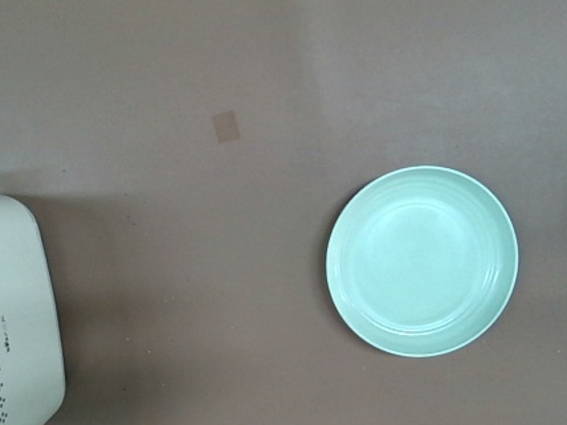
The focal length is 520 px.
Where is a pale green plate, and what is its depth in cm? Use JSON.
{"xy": [421, 258], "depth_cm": 54.6}
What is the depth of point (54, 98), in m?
0.535
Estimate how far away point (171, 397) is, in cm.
57.2
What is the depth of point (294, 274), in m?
0.555
